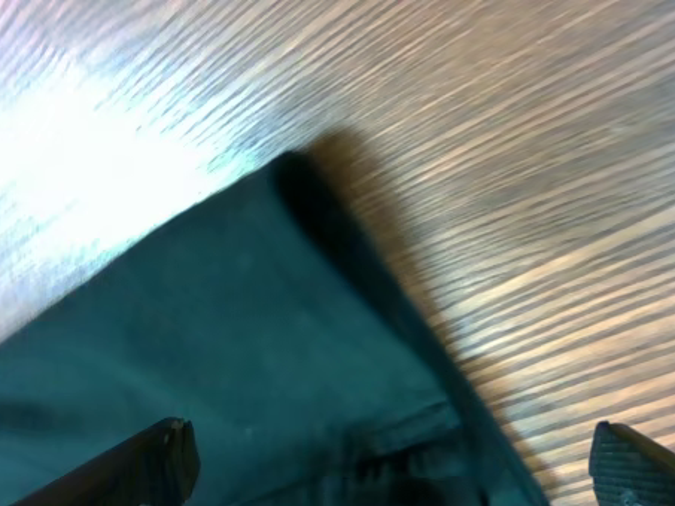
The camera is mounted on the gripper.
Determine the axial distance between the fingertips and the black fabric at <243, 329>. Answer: 7.7 cm.
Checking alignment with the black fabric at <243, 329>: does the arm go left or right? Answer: Left.
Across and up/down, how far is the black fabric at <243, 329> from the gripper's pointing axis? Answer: Left: 5.4 cm and down: 2.2 cm.
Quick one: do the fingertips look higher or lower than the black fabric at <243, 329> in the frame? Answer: Lower.
